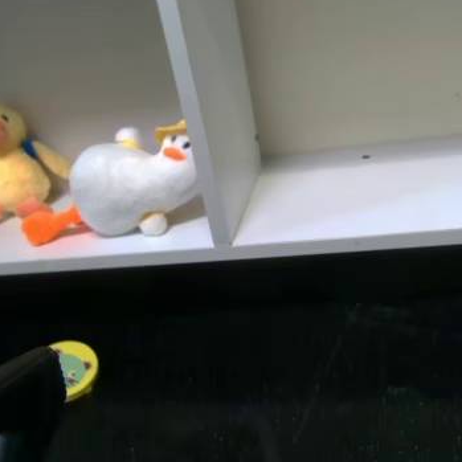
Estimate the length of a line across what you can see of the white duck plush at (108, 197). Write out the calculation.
True span ≈ 7.4 cm
Edge pixels: (101, 145), (113, 234)
Apparent span = √((113 - 101)² + (234 - 145)²) = 90 px
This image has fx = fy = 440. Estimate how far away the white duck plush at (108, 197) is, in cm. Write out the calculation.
Depth = focal length × true span / apparent span = 440 × 7.4 / 90 = 36.2 cm
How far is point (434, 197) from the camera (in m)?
0.343
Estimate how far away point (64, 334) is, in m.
0.409
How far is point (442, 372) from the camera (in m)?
0.301
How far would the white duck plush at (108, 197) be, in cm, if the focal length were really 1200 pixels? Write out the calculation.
Depth = focal length × true span / apparent span = 1200 × 7.4 / 90 = 98.7 cm
